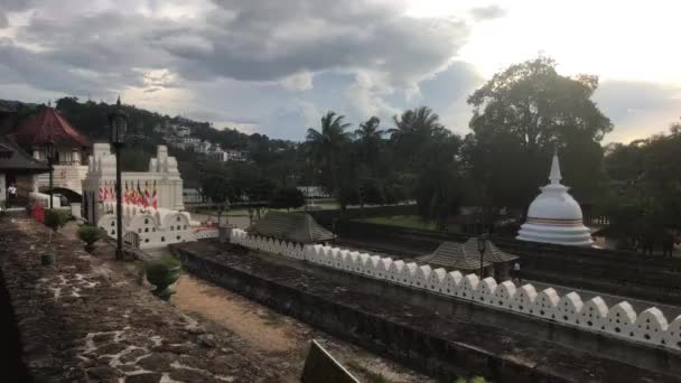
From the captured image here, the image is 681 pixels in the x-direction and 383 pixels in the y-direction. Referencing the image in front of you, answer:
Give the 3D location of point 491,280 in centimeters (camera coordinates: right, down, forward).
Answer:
(337, 199, 948)

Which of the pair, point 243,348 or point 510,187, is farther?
point 510,187

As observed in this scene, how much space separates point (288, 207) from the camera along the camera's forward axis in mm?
38812

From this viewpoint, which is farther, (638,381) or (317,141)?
(317,141)

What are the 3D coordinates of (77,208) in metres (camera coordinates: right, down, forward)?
(-11.38, 0.75, 18.39)

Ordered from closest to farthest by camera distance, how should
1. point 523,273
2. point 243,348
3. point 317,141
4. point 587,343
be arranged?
point 243,348, point 587,343, point 523,273, point 317,141

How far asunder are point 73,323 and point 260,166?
62.1m

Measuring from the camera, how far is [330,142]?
37.8 m

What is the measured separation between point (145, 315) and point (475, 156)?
25.9 meters

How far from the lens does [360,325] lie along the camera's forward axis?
28.6 feet

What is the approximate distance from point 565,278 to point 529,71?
1712 cm

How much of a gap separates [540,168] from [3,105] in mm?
26735

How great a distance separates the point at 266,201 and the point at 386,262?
36655 millimetres

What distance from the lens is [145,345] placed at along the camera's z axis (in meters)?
3.67

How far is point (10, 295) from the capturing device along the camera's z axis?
462 centimetres

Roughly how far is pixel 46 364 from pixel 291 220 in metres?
12.0

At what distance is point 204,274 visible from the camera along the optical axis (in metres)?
14.1

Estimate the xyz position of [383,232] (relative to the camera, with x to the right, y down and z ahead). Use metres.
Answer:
(2.45, 2.32, 24.12)

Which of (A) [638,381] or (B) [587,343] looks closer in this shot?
(A) [638,381]

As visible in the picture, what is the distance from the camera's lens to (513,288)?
9.13 meters

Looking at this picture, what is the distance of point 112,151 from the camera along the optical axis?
27.9 meters

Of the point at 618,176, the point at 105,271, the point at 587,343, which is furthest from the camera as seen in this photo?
the point at 618,176

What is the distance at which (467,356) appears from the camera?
6812 mm
